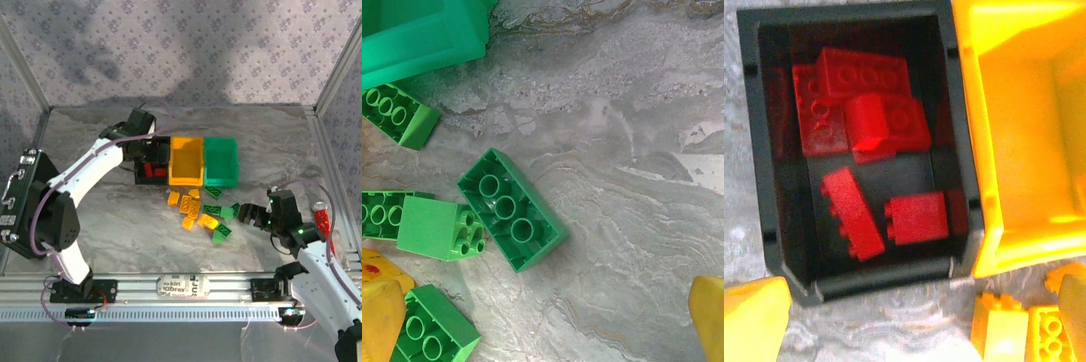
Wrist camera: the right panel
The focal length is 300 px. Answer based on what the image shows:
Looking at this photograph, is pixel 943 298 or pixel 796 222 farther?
pixel 943 298

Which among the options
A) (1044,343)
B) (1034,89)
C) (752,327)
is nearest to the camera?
(752,327)

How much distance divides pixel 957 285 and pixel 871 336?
81 mm

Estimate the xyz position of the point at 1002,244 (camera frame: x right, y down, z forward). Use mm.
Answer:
(68, 45, 204)

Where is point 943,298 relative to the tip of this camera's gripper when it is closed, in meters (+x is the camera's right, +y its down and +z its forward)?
(0.027, 0.062, 0.151)

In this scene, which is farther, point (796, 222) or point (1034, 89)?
point (1034, 89)

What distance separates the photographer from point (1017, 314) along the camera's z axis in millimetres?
216

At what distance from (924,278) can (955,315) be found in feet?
0.203

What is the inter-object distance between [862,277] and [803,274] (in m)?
0.037

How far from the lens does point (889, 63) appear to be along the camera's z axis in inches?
8.31

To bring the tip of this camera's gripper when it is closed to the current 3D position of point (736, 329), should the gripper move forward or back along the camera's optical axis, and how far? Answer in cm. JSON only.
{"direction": "back", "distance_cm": 2.2}

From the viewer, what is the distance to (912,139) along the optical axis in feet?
0.694

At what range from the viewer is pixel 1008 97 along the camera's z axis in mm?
250

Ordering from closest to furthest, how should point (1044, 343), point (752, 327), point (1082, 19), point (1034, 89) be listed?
1. point (752, 327)
2. point (1082, 19)
3. point (1044, 343)
4. point (1034, 89)

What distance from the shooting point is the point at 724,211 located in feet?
0.757

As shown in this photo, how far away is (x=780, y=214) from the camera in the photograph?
163mm

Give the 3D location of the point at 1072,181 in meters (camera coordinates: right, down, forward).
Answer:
(0.146, 0.000, 0.250)

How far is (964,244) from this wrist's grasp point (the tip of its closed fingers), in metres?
0.093

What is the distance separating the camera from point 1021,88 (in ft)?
0.823

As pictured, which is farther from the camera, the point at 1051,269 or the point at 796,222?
the point at 1051,269

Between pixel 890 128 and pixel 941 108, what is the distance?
39mm

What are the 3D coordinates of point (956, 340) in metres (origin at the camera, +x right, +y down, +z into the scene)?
(0.043, 0.133, 0.243)

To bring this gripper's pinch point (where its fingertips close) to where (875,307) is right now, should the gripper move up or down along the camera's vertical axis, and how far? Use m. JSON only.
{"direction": "down", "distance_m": 0.067}

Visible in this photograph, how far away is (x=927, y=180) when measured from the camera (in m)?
0.242

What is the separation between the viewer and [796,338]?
0.231 m

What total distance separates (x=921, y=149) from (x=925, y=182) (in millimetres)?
28

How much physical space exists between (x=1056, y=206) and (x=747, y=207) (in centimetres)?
25.4
